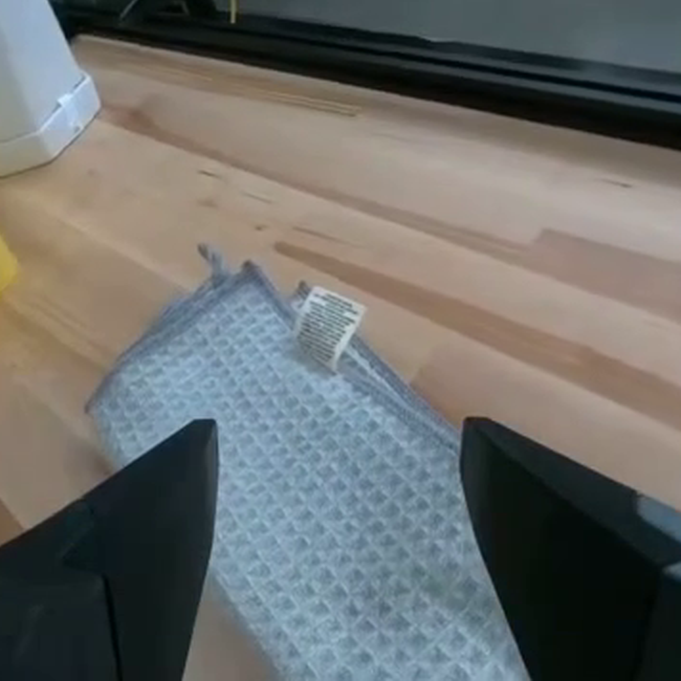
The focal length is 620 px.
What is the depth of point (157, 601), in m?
0.07
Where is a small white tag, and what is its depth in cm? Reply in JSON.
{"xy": [329, 314], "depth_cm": 28.1}
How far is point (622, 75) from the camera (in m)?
0.33
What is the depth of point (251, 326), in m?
0.31
